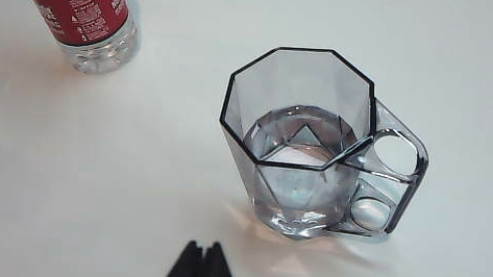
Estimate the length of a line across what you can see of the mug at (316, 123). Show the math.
True size ~ 12.1 cm
Opposite edges: (287, 47), (361, 235)
Size in the image = sqrt((361 - 287)**2 + (235 - 47)**2) = 202 px
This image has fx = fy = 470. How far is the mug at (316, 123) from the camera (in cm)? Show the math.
Depth = focal length * true size / size in the image = 470 * 12.1 / 202 = 28.2 cm
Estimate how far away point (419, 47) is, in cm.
39.3
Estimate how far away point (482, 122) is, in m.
0.341
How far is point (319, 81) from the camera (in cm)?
27.4
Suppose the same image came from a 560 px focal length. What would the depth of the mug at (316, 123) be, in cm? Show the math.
Depth = focal length * true size / size in the image = 560 * 12.1 / 202 = 33.5 cm
